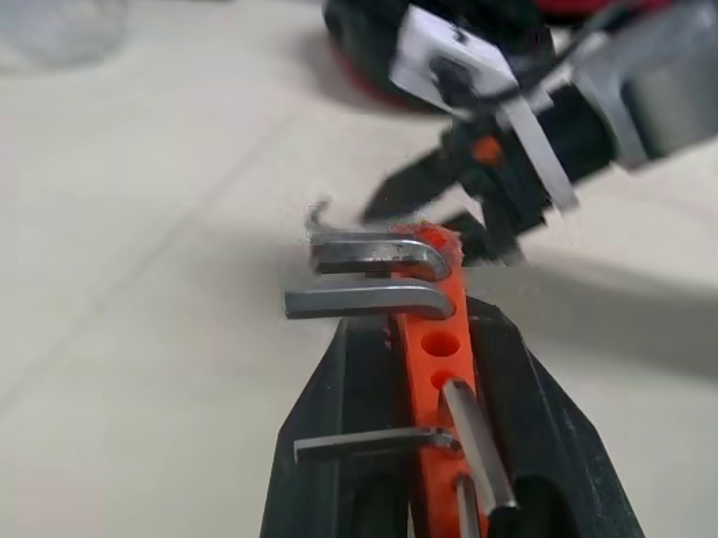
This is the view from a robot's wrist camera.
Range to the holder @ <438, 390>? 6.6cm
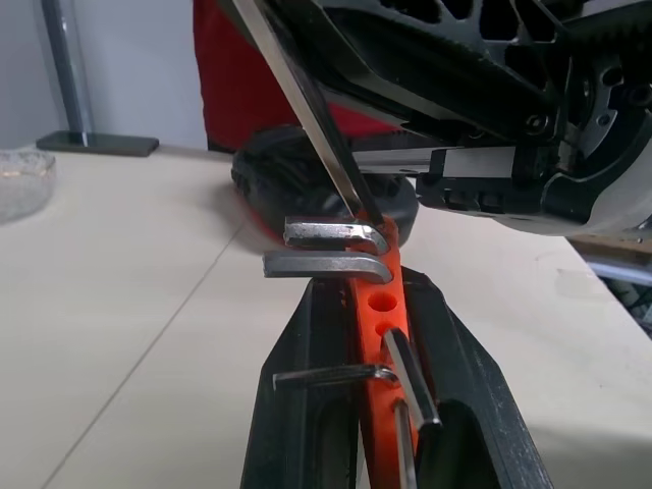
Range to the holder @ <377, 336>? 6.6cm
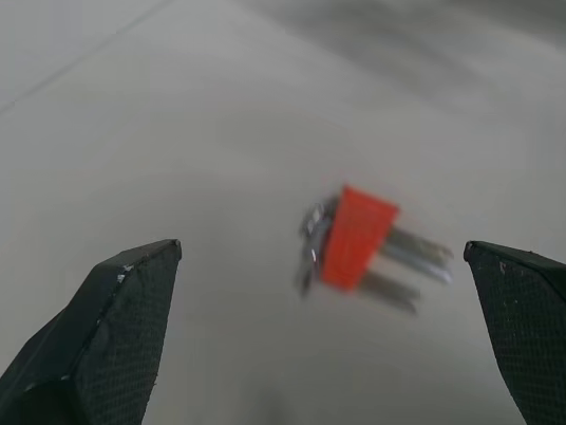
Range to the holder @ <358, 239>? 18.3cm
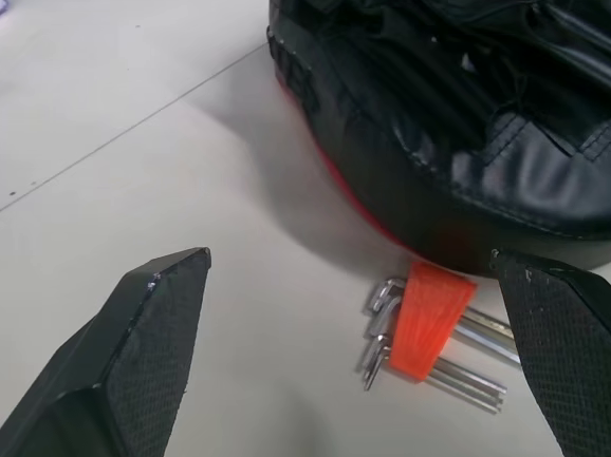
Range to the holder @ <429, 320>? 16.2cm
